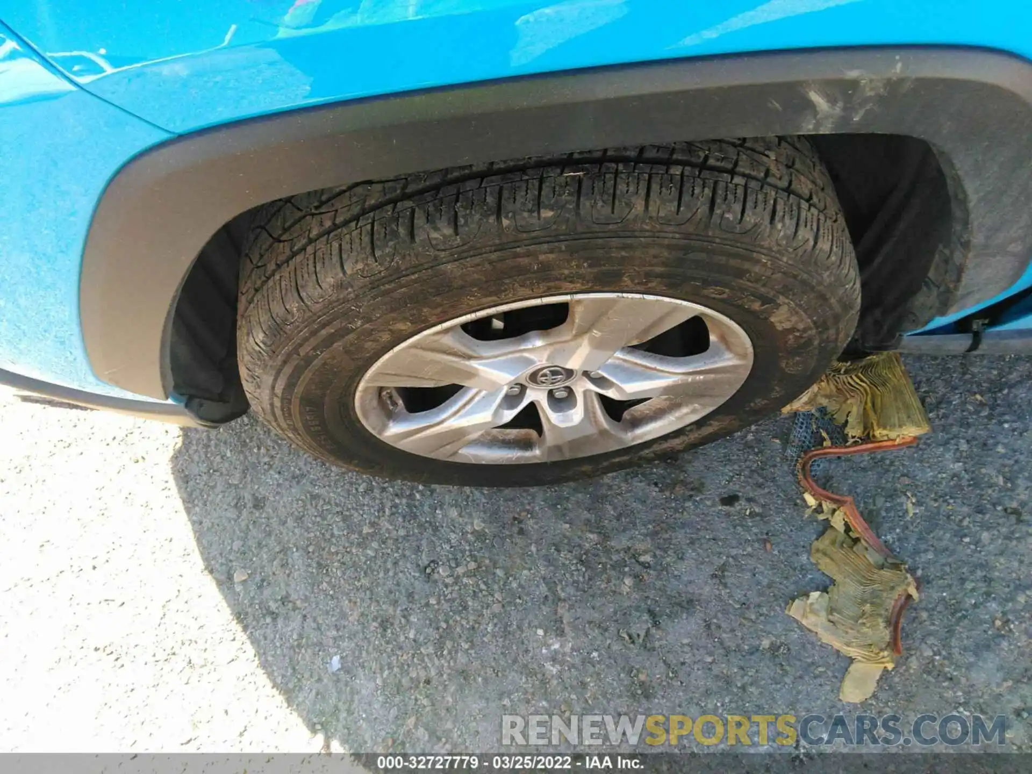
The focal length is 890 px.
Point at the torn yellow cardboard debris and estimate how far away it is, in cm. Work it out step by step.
Position in the image: (853, 607)
Opposite edges: (843, 520), (866, 697)
Span in pixels = √((866 − 843)² + (697 − 520)²) = 178 px
Real span ≈ 25.1 cm
Distance from the camera = focal length × real span ÷ span in pixels = 890 × 25.1 ÷ 178 = 125.5 cm
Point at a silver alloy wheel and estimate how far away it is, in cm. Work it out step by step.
Position in the image: (553, 380)
Opposite edges: (355, 405), (751, 355)
Span in pixels = √((751 − 355)² + (405 − 355)²) = 399 px
Real span ≈ 50.4 cm
Distance from the camera = focal length × real span ÷ span in pixels = 890 × 50.4 ÷ 399 = 112.4 cm
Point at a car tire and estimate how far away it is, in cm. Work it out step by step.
Position in the image: (531, 256)
Opposite edges: (237, 328), (846, 241)
Span in pixels = √((846 − 237)² + (328 − 241)²) = 615 px
Real span ≈ 63.2 cm
Distance from the camera = focal length × real span ÷ span in pixels = 890 × 63.2 ÷ 615 = 91.5 cm
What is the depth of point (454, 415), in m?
1.17
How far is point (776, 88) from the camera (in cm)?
77.8
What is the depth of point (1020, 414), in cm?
134.7
